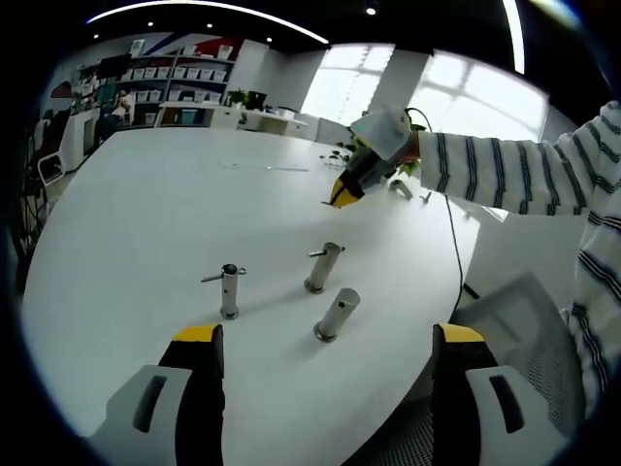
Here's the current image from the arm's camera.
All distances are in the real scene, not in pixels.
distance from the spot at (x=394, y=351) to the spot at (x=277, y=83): 231.7 inches
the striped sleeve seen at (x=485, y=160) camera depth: 8.7 inches
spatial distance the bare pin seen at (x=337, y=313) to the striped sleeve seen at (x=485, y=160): 11.6 inches
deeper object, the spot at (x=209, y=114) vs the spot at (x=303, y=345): the spot at (x=209, y=114)
